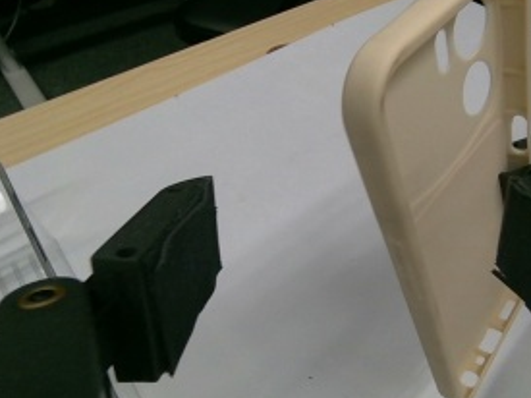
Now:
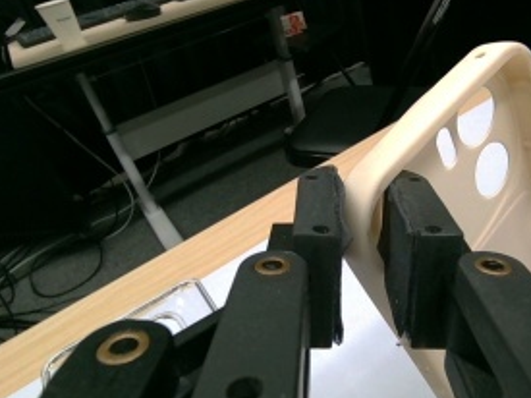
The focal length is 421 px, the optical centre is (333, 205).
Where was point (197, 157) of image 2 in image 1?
[75, 12]
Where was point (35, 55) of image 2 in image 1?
out of view
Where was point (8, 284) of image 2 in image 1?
out of view
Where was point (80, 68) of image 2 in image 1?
out of view
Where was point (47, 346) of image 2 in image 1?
out of view
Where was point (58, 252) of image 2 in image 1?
out of view
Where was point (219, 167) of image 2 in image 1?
[101, 29]
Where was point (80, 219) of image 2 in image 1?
out of view
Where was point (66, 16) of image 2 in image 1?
out of view
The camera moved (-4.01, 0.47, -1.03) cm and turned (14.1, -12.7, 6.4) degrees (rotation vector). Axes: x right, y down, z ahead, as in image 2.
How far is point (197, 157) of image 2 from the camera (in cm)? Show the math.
Same point in image 1: (75, 12)
Lens distortion: small
Without the rotation = (75, 12) rotated by (-14.1, 12.7, -6.4) degrees = (191, 159)
Disparity in x = 191 - 197 = -6 px, too small to triangulate
Depth: about 200.4 cm
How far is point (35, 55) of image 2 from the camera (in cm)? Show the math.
Same point in image 1: out of view, so can't triangulate
Depth: about 102.0 cm
